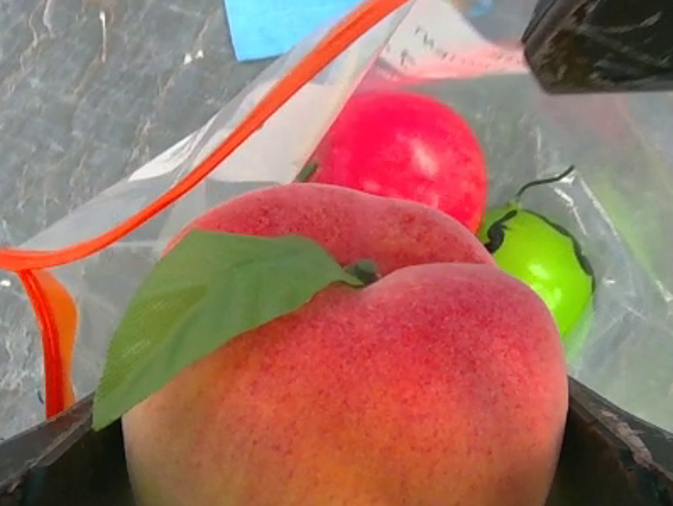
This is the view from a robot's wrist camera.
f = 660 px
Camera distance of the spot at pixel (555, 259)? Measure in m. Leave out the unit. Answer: 0.272
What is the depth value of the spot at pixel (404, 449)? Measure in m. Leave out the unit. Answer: 0.087
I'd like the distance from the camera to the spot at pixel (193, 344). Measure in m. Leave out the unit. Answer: 0.089
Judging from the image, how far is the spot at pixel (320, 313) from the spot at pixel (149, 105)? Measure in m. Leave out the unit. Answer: 0.320
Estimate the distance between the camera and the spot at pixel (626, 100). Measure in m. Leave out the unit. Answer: 0.383
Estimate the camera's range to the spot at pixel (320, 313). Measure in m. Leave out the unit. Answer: 0.095
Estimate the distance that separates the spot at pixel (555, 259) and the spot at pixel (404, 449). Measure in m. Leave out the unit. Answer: 0.204
